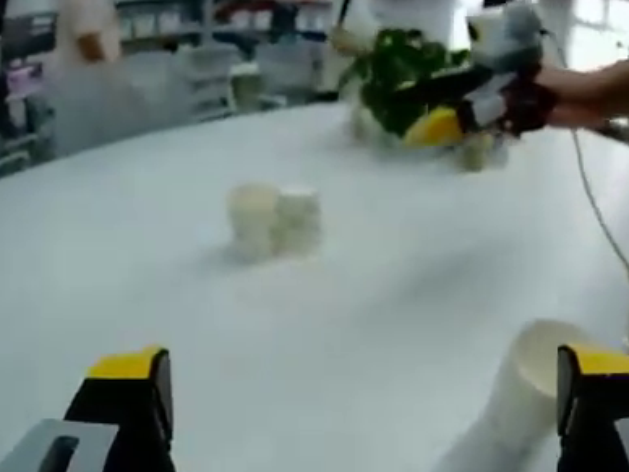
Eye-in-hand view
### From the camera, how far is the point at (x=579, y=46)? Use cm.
335.0

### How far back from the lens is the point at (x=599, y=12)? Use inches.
112.9

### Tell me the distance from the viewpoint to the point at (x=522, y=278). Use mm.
393

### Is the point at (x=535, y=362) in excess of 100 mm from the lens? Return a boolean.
True

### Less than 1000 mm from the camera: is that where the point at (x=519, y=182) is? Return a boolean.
True

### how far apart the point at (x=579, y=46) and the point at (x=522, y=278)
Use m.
5.401

